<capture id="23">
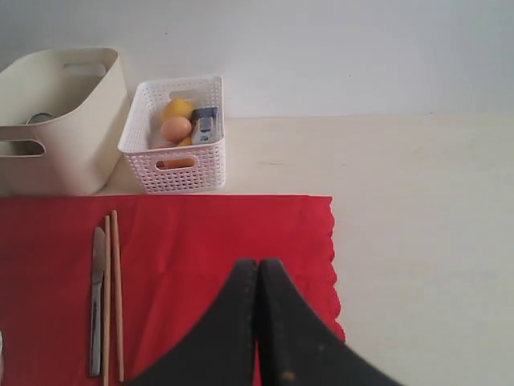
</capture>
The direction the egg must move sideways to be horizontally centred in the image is right.
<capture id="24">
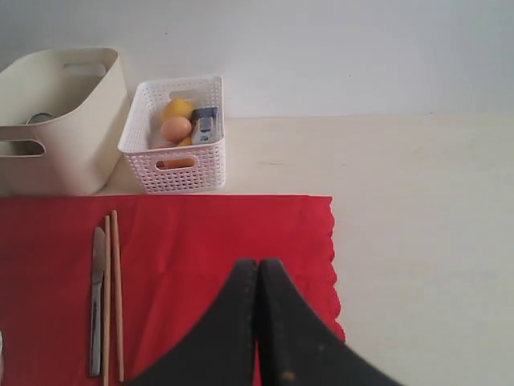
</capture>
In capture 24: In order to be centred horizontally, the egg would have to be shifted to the right.
